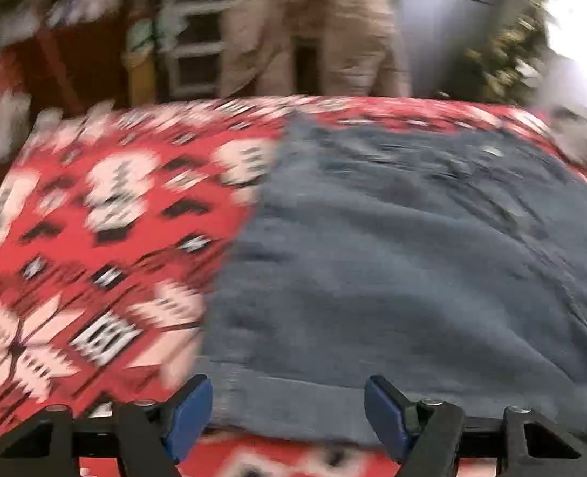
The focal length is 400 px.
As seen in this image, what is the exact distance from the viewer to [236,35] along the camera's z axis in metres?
0.919

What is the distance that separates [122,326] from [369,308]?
0.513 ft

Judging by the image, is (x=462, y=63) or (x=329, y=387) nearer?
(x=329, y=387)

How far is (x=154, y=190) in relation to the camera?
1.115 ft

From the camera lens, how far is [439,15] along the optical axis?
5.097 ft

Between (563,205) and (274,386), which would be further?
(563,205)

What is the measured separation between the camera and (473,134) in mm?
475

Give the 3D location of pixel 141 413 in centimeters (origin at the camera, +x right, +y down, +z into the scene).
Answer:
(-3.8, 4.2, 8.7)

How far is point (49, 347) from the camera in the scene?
21.1 cm

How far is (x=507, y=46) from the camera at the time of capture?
1.375 metres

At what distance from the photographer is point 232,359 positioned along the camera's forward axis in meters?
0.213

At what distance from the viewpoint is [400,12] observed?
1.515 meters

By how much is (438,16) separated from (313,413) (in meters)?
1.877

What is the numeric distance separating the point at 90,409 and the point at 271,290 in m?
0.131

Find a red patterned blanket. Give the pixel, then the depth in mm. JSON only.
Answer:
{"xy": [86, 260], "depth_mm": 269}

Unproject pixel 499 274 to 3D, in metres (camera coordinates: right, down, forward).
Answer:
(0.161, 0.024, 0.285)

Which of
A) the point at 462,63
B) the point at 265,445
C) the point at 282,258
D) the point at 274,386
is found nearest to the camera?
the point at 265,445

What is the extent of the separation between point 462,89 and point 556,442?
1.765m
